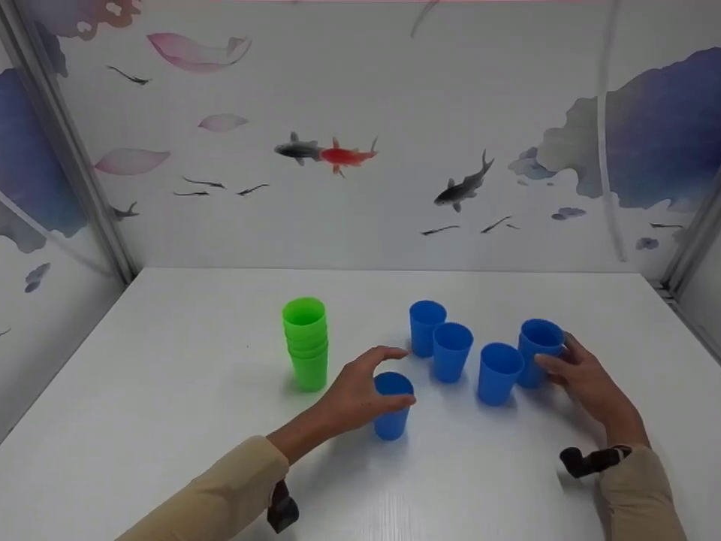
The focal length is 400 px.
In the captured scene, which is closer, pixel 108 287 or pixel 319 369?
pixel 319 369

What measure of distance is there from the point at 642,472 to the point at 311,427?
375mm

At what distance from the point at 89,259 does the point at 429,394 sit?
71.2 cm

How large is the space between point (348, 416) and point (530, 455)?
27.3 centimetres

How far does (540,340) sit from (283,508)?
1.331ft

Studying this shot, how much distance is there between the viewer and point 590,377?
540 mm

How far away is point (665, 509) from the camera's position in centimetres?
41.9

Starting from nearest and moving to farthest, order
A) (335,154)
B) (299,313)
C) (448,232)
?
1. (299,313)
2. (335,154)
3. (448,232)

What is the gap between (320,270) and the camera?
35.16 inches

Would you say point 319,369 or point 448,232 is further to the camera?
point 448,232

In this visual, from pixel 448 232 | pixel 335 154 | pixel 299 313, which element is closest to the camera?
pixel 299 313

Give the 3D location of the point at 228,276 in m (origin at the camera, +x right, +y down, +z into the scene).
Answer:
(-0.290, 0.012, 0.890)

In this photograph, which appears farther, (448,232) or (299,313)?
(448,232)

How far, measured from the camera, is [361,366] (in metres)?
0.499

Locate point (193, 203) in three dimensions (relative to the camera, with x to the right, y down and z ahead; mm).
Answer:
(-340, -137, 825)

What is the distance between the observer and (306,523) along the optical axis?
0.473 metres

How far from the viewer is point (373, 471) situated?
0.523 metres

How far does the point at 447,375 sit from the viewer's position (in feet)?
2.072

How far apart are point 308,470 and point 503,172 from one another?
61.0 cm

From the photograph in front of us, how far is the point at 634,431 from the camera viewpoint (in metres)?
0.489

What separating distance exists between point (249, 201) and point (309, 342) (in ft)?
1.234

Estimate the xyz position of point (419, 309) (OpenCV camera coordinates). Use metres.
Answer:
(0.097, 0.063, 0.654)

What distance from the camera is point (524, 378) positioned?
0.631 meters
